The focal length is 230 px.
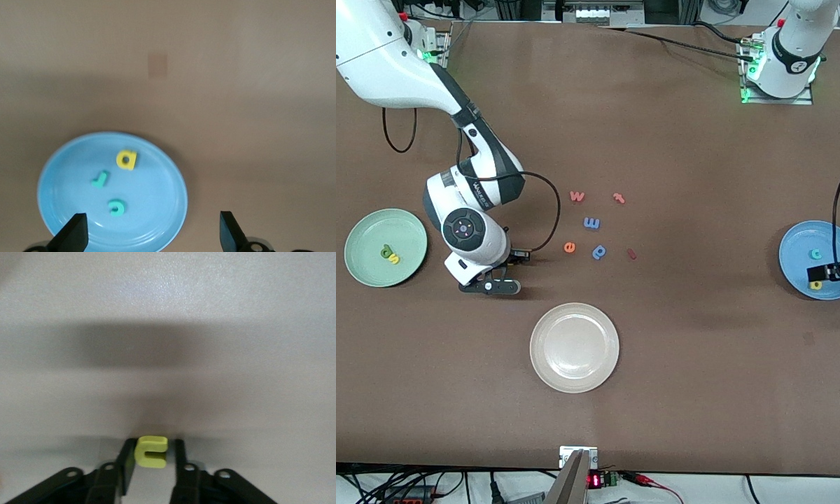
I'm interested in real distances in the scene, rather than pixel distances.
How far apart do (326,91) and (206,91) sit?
160 mm

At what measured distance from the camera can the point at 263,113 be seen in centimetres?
29.9

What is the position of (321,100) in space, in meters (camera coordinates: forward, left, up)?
(0.296, -0.205, 0.033)

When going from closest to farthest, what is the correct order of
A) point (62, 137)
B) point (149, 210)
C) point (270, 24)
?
point (270, 24) < point (62, 137) < point (149, 210)

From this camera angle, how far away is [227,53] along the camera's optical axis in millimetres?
278

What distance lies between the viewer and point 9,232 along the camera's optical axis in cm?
33.4

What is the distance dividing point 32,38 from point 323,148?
0.408 m

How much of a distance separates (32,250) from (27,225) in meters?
0.289

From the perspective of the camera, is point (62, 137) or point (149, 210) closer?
point (62, 137)

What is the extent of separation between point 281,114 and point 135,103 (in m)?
0.195

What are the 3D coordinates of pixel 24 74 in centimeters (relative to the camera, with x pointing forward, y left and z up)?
(27.9, 17.9, 6.4)

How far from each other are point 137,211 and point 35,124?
185 millimetres

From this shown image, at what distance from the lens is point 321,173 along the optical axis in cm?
32.3

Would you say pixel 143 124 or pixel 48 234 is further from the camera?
pixel 48 234

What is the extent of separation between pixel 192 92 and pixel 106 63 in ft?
0.367

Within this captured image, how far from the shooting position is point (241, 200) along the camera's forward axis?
331 mm

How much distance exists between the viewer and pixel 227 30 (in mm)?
272

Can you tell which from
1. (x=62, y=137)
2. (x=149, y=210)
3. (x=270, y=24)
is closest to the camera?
(x=270, y=24)

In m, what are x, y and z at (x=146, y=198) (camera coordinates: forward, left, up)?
(0.319, 0.031, -0.105)

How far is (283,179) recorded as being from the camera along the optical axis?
0.324 metres

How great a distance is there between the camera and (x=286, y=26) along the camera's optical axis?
0.894ft

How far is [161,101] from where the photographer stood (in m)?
0.291
